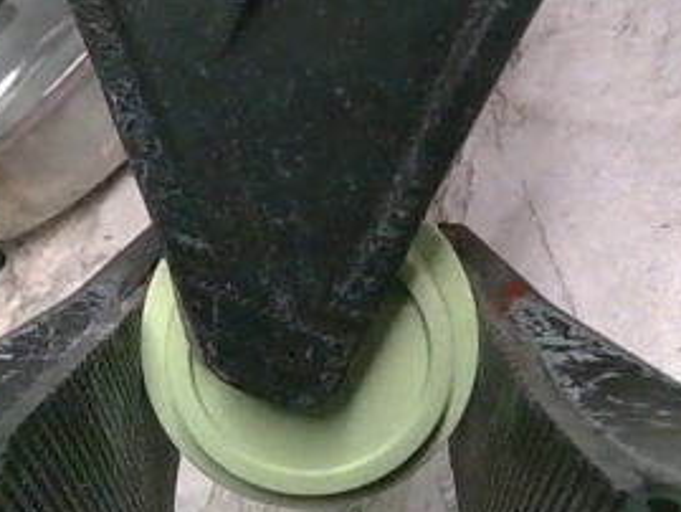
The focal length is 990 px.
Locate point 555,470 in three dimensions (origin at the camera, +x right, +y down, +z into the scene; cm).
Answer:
(1.6, 1.6, 7.6)

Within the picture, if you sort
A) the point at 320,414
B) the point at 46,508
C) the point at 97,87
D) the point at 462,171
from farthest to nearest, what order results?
the point at 97,87 → the point at 462,171 → the point at 320,414 → the point at 46,508

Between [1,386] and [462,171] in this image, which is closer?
[1,386]

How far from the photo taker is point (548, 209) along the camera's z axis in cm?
36.5

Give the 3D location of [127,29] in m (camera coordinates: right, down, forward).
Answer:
(-0.019, -0.020, 0.088)

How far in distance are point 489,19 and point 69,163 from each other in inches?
19.16

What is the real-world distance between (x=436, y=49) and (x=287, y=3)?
14 mm

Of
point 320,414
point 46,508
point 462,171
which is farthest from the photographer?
point 462,171

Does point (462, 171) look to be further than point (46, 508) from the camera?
Yes

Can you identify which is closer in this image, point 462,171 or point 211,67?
point 211,67

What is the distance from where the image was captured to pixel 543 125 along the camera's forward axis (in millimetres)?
393

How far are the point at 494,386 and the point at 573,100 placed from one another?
1.013 ft

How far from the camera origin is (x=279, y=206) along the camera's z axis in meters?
0.092

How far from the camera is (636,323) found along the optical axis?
0.314 m

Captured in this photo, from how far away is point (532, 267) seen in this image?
1.155 feet

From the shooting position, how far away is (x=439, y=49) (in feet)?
0.289

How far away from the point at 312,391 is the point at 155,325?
2.3 cm

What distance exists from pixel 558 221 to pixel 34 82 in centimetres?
41.1

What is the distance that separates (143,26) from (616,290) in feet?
0.861

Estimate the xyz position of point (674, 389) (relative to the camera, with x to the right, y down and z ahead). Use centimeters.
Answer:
(2.9, 1.1, 8.7)

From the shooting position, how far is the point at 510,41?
3.31 inches

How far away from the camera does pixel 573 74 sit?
40.1 cm

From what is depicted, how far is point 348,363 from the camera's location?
98mm
